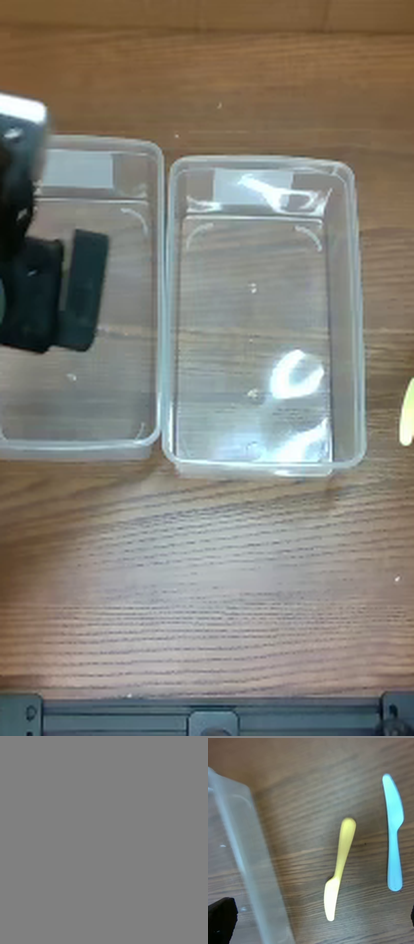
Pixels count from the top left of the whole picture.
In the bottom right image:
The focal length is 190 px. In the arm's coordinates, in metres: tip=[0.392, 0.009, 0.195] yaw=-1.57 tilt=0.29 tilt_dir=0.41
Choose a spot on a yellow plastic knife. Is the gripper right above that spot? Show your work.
Yellow plastic knife: at (337, 867)
Spot straight below the gripper: (337, 842)
Offset right in the image ≈ 0.001 m
Offset up in the image ≈ -0.041 m
Image right, in the arm's axes = (cos(yaw), sin(yaw)) = (cos(-1.57), sin(-1.57)) = (0.001, -1.000)
Image up, in the arm's axes = (-sin(yaw), cos(yaw)) = (1.000, 0.001)
Move = offset right × image right + offset up × image up = 0.001 × (0.001, -1.000) + (-0.041) × (1.000, 0.001) = (-0.041, -0.001) m
Target = tip + move = (0.392, 0.009) + (-0.041, -0.001) = (0.351, 0.008) m
Distance to move = √((-0.041)² + (-0.001)²) = 0.041 m
Lined up (within 0.02 m)? 0.041 ≥ 0.02, so no
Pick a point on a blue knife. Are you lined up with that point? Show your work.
Blue knife: at (393, 835)
Spot straight below the gripper: (337, 842)
Offset right in the image ≈ 0.083 m
Offset up in the image ≈ 0.012 m
Image right, in the arm's axes = (cos(yaw), sin(yaw)) = (cos(-1.57), sin(-1.57)) = (0.001, -1.000)
Image up, in the arm's axes = (-sin(yaw), cos(yaw)) = (1.000, 0.001)
Move = offset right × image right + offset up × image up = 0.083 × (0.001, -1.000) + 0.012 × (1.000, 0.001) = (0.012, -0.083) m
Target = tip + move = (0.392, 0.009) + (0.012, -0.083) = (0.404, -0.074) m
Distance to move = √(0.012² + (-0.083)²) = 0.084 m
Lined up (within 0.02 m)? 0.084 ≥ 0.02, so no
